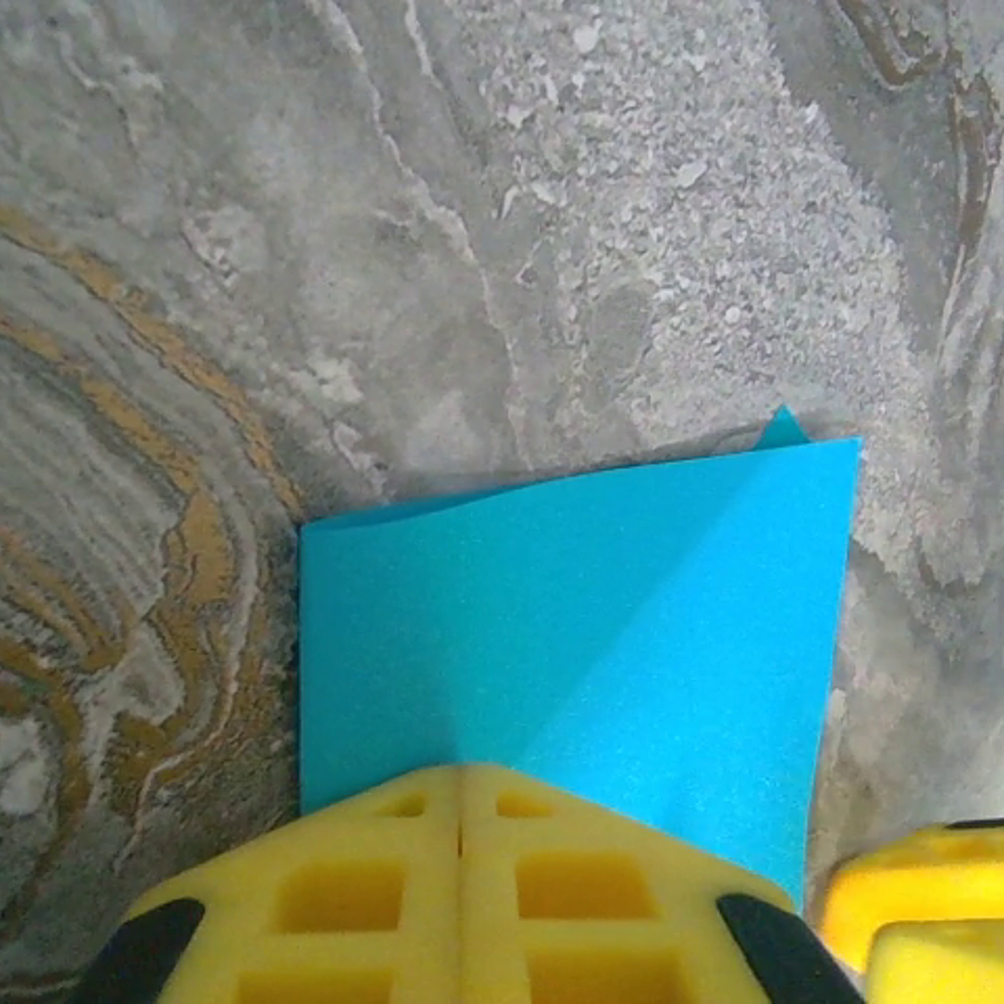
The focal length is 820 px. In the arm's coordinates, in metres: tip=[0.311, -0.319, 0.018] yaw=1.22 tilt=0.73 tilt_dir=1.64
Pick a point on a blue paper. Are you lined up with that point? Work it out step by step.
Blue paper: pixel (578, 628)
Going straight down, the gripper lands at: (442, 805)
Gap right in the image ≈ 0.019 m
Gap up in the image ≈ 0.019 m
Image right, in the arm's axes = (cos(yaw), sin(yaw)) = (cos(1.22), sin(1.22)) = (0.344, 0.939)
Image up, in the arm's axes = (-sin(yaw), cos(yaw)) = (-0.939, 0.344)
Move = gap right · image right + gap up · image up = 0.019 · (0.344, 0.939) + 0.019 · (-0.939, 0.344) = (-0.011, 0.024) m
Target = tip + move = (0.311, -0.319) + (-0.011, 0.024) = (0.300, -0.295) m
Length of the move = √((-0.011)² + 0.024²) = 0.026 m
Lined up (within 0.02 m)? 0.026 ≥ 0.02, so no
